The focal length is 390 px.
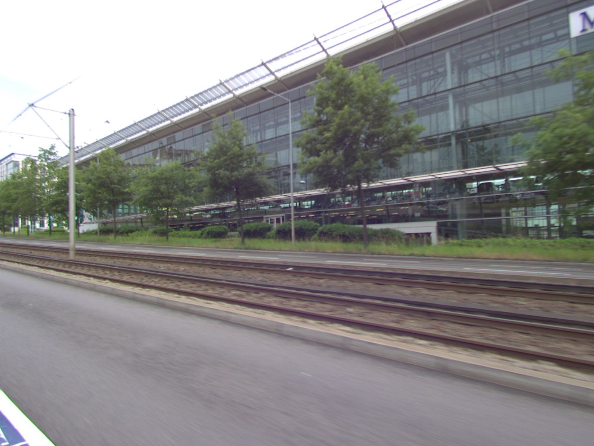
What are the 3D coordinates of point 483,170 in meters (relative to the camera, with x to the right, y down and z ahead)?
(15.01, -4.11, 31.15)

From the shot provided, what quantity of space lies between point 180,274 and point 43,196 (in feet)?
197

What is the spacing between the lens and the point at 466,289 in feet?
26.7

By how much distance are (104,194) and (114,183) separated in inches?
65.9

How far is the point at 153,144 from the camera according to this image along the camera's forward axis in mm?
66898

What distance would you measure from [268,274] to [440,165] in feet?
91.0

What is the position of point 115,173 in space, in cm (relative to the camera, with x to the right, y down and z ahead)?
(-2343, -620, 4959)

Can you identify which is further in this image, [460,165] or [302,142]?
[460,165]

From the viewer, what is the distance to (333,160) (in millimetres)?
22878

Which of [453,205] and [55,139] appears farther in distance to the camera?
[453,205]

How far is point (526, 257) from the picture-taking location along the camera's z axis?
18.2m

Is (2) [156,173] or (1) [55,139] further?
(2) [156,173]

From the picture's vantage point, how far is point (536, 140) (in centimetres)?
1830

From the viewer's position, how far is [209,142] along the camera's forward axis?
32.3 m

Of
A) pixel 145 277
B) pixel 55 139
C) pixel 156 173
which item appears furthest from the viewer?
pixel 156 173

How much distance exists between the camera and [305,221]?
3676cm

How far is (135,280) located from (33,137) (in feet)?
37.9

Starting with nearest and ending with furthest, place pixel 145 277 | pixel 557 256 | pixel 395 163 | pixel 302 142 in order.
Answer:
pixel 145 277 → pixel 557 256 → pixel 395 163 → pixel 302 142

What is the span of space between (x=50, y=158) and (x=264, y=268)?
66778 millimetres

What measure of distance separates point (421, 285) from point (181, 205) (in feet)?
112

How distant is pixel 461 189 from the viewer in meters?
51.1

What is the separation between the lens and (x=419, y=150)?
77.9 feet

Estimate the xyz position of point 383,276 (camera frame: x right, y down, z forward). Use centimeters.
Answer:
(244, 146, 1092)
